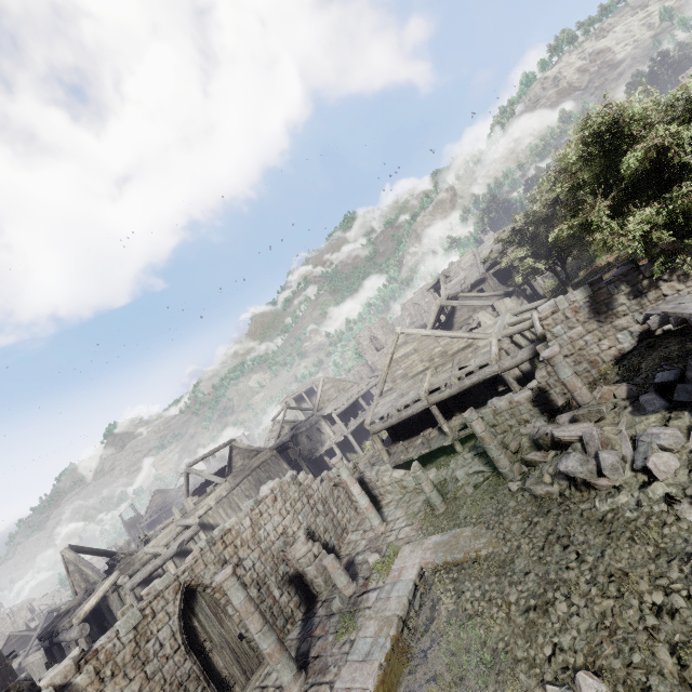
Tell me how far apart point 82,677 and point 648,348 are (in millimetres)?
19412

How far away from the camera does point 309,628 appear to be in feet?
41.9

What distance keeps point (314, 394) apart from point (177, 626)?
172ft

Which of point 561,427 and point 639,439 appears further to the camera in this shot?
point 561,427

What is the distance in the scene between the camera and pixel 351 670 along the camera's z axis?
9.17 m

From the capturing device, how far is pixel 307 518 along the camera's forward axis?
54.6 ft

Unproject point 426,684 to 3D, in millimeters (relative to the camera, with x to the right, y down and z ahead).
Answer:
(1937, 8151, 8320)

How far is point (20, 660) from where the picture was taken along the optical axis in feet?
149

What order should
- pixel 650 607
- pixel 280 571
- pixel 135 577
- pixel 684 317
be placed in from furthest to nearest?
pixel 135 577, pixel 280 571, pixel 684 317, pixel 650 607

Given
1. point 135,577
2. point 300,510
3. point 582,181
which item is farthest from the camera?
point 135,577

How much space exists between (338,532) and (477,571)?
29.9ft

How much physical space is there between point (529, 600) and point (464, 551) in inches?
110

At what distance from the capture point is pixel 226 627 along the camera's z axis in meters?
12.3

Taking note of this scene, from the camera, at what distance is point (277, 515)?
1566 centimetres

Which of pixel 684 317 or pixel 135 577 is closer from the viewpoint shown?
pixel 684 317

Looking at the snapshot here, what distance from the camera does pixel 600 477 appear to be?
927 cm

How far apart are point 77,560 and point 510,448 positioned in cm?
2658

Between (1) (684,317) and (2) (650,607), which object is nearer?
(2) (650,607)

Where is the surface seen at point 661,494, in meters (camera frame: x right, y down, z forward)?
(7.05, 3.33, 7.74)

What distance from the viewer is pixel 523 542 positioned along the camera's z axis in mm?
9766

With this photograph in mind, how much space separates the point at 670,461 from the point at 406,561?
8568mm

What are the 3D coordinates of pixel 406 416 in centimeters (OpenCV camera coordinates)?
(342, 404, 1972)

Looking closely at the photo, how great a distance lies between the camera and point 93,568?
21.0m
